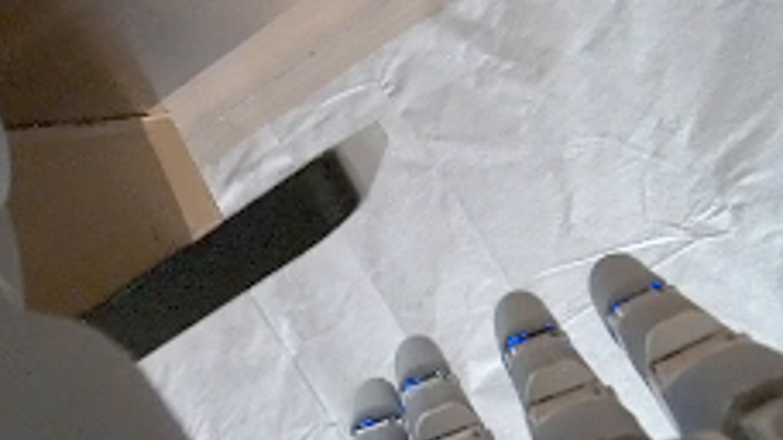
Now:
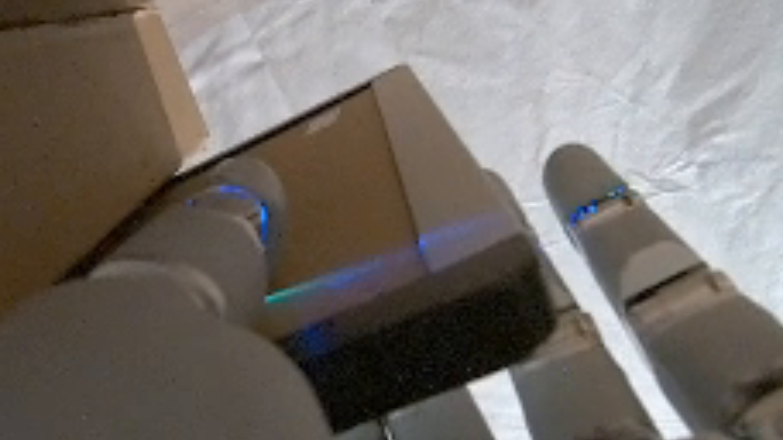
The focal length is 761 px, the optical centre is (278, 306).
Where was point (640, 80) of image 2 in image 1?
[658, 135]
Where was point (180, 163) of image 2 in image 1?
[188, 239]
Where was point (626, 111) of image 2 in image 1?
[649, 166]
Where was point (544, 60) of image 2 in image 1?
[559, 128]
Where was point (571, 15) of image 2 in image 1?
[580, 84]
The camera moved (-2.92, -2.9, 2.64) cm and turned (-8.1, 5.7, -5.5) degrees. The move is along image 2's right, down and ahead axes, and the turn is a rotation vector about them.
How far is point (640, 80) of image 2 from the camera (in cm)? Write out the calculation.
In image 1: (658, 135)
Lens distortion: small, but non-square pixels can throw off triangulation
Estimated depth ≈ 72.2 cm
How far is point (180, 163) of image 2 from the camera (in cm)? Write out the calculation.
In image 1: (188, 239)
Lens distortion: small, but non-square pixels can throw off triangulation
Estimated depth ≈ 32.3 cm
